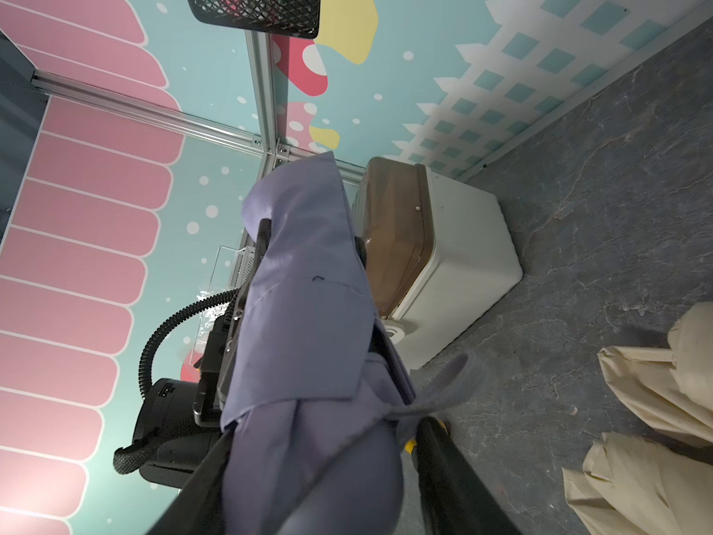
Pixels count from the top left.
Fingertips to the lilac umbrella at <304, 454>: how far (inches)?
0.9 in.
